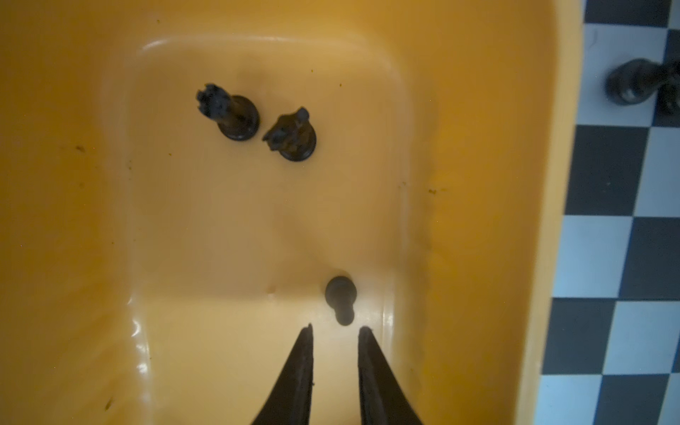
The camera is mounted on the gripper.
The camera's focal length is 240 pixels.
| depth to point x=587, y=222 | 4.1 inches |
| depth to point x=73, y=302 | 3.8 inches |
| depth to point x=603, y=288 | 4.3 inches |
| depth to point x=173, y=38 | 3.9 inches |
